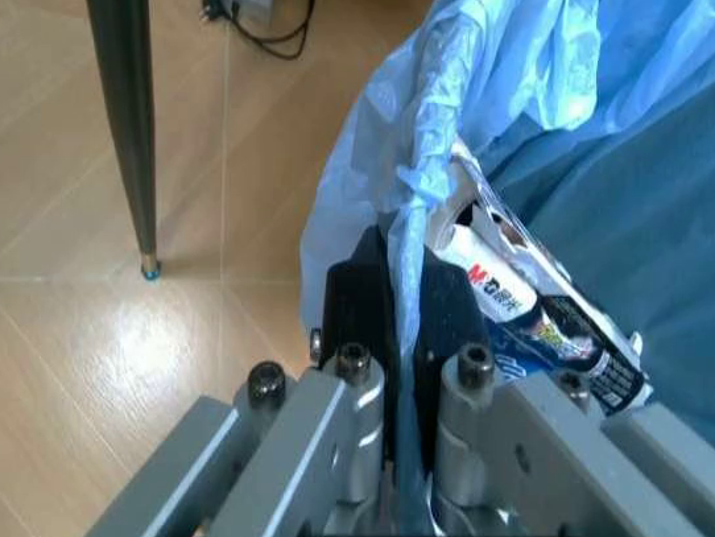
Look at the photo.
Q1. In this image, which is closer: the spot at pixel column 120, row 359 or the spot at pixel column 259, row 103?
A. the spot at pixel column 259, row 103 B. the spot at pixel column 120, row 359
A1. B.

Q2. What distance separates the black table leg at column 120, row 94 from the camera?
A. 172.0 centimeters B. 64.5 centimeters C. 105.3 centimeters D. 39.5 centimeters
A2. D.

Q3. depth of the spot at pixel column 275, row 272
A. 85.1 centimeters B. 55.7 centimeters
A3. A.

